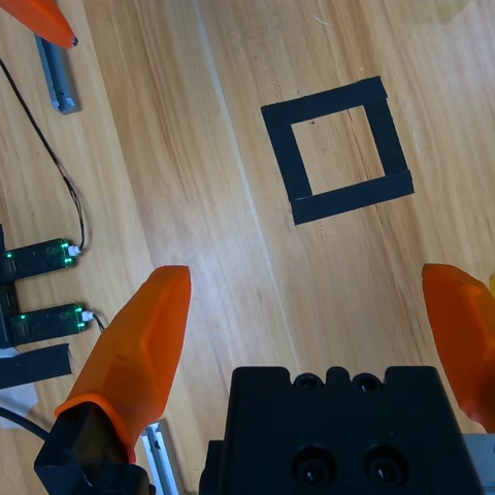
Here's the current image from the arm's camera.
Operator: How wide do my fingers need to spread to hold the black tape square?
Robot: approximately 10.3 cm
